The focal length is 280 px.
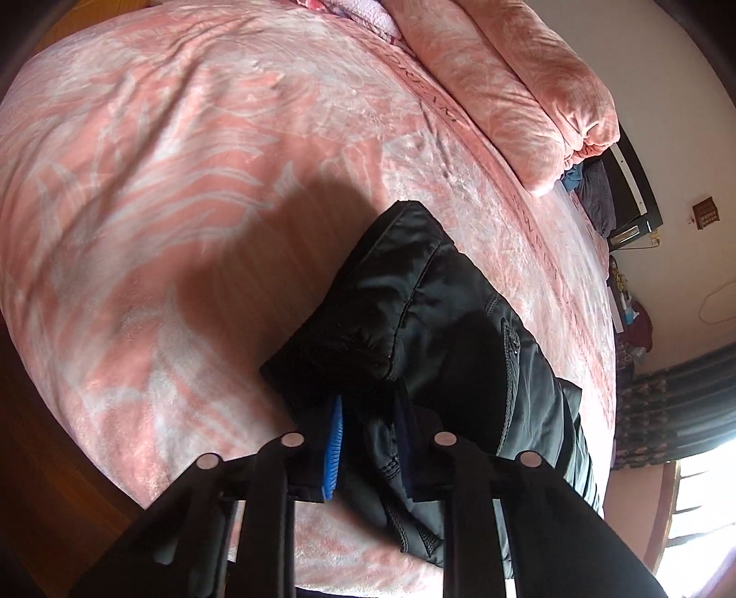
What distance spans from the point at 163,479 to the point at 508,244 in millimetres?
428

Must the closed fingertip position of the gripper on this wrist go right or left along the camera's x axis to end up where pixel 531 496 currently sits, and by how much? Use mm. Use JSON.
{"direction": "right", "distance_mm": 42}

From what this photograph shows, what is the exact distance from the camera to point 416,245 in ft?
0.570

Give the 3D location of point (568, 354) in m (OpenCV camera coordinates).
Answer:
(0.355, 0.074, 0.405)

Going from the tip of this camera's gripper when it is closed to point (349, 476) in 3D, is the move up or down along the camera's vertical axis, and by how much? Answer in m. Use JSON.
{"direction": "down", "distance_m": 0.055}

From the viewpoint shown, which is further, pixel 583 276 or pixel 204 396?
pixel 583 276

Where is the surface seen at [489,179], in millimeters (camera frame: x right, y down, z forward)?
(196, -214, 390)

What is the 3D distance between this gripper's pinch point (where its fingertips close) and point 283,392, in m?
0.045

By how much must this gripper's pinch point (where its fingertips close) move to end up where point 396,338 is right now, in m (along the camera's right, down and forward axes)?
(0.014, -0.022, 0.006)

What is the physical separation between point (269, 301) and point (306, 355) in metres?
0.046

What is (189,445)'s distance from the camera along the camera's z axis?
10.7 cm

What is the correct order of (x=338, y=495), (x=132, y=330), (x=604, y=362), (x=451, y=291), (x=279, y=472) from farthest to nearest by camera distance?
(x=604, y=362) → (x=451, y=291) → (x=338, y=495) → (x=132, y=330) → (x=279, y=472)

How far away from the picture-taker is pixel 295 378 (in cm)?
13.6

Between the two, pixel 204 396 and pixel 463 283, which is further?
pixel 463 283

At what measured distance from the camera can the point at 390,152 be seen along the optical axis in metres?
0.257

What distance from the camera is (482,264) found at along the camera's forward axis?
0.292m

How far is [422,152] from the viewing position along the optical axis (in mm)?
297

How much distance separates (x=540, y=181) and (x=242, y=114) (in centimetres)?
59.3

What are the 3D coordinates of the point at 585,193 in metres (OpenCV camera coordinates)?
(1.177, -0.641, 1.085)

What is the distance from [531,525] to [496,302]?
17.4 centimetres

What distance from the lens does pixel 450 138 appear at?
365 mm

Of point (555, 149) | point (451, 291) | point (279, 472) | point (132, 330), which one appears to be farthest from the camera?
point (555, 149)

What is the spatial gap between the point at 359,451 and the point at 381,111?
0.349 meters

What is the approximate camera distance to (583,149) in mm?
583

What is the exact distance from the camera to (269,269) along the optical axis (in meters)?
0.159

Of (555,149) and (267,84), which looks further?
(555,149)

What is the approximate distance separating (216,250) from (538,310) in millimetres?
403
